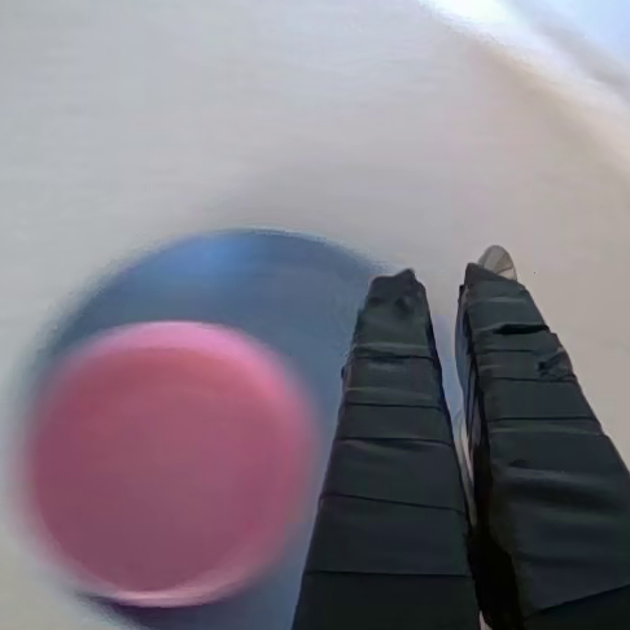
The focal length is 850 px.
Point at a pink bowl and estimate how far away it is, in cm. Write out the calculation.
Pixel: (169, 450)
Opposite edges: (155, 605), (181, 321)
Span in the image = √((181 − 155)² + (605 − 321)²) = 285 px
Actual span ≈ 11.9 cm
Depth = focal length × actual span / span in the image = 850 × 11.9 / 285 = 35.5 cm
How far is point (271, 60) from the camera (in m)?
0.515
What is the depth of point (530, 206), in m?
0.470
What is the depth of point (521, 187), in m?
0.477
